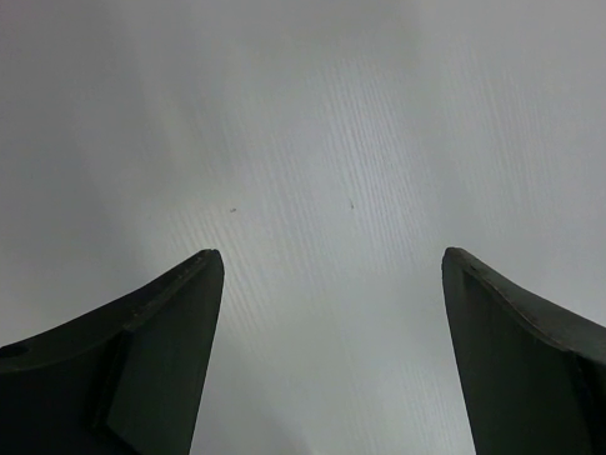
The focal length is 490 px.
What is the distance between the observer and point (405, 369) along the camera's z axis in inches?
16.00

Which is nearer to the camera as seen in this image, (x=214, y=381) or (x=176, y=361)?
(x=176, y=361)

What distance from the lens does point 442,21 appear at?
348mm

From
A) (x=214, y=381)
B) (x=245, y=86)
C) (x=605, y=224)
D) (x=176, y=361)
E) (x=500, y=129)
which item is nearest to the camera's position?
(x=176, y=361)

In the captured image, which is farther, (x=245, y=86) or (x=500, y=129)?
(x=500, y=129)

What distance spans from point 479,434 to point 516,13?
355mm

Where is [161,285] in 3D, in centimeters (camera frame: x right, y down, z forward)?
(-3.2, 1.3, 11.3)

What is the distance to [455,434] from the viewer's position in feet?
1.44

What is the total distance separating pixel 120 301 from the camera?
0.10 meters

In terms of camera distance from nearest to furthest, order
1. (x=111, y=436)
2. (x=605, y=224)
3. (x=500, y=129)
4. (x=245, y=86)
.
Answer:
(x=111, y=436), (x=245, y=86), (x=500, y=129), (x=605, y=224)

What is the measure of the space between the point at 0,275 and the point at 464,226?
0.33 meters

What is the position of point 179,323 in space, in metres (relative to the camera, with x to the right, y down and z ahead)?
(-0.028, 0.021, 0.112)

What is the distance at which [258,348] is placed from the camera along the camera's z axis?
360mm

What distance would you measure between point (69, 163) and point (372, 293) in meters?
0.23

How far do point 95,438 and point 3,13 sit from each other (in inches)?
10.83

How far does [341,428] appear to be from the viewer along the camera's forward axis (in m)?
0.40

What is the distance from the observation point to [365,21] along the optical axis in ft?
1.08

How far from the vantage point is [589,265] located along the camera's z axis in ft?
1.47

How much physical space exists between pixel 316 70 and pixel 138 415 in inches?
10.93

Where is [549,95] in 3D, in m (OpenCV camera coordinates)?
(0.207, -0.111, 0.393)

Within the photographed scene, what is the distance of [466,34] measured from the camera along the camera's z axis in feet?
1.17

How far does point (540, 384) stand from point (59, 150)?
288mm

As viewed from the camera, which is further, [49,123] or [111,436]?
[49,123]
